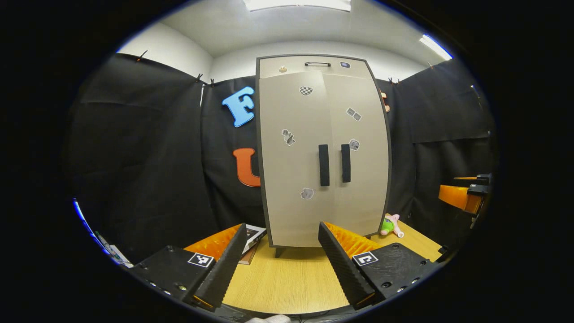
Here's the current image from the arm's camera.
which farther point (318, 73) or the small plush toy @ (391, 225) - the small plush toy @ (391, 225)
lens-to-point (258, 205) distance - 0.951 metres
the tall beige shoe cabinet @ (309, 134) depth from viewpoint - 0.417 metres
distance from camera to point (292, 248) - 0.611 metres
